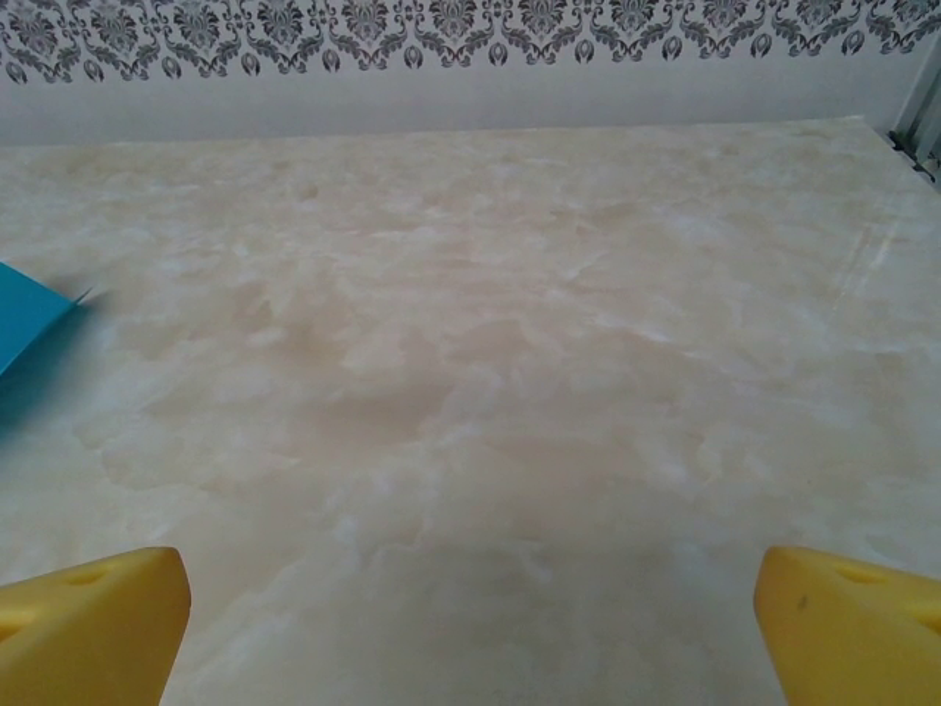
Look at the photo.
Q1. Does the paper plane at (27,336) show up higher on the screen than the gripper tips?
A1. yes

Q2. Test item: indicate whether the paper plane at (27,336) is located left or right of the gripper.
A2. left

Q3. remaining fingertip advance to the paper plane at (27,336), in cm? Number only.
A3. 15.7

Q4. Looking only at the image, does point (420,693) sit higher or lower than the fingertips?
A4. lower

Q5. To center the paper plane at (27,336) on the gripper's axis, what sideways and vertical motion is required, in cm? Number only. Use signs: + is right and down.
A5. (-19.0, 2.5)

